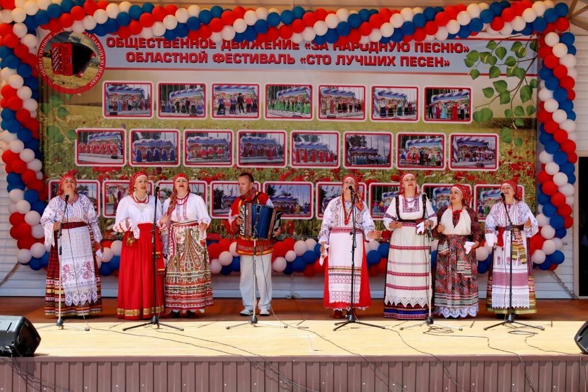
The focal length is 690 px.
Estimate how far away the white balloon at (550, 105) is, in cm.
845.3
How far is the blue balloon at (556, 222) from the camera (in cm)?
852.3
